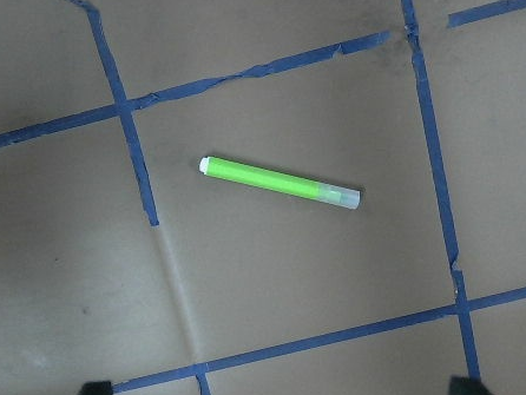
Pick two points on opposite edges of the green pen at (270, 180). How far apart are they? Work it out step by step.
True size ≈ 13.4 cm
Opposite edges: (200, 164), (360, 201)
Size in pixels = sqrt((360 - 200)^2 + (201 - 164)^2) = 164 px
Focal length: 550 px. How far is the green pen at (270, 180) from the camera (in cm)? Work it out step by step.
Distance from the camera = focal length * true size / size in pixels = 550 * 13.4 / 164 = 44.9 cm
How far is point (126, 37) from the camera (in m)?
0.432
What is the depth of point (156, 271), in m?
0.471
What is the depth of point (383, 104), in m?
0.441
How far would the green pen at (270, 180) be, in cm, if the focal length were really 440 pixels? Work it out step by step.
Distance from the camera = focal length * true size / size in pixels = 440 * 13.4 / 164 = 36.0 cm
